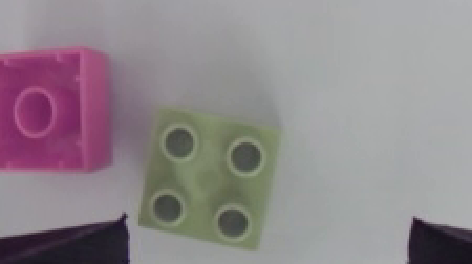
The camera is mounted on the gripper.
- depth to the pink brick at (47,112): 11 centimeters.
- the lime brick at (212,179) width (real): 3 centimeters.
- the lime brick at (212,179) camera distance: 11 centimeters.
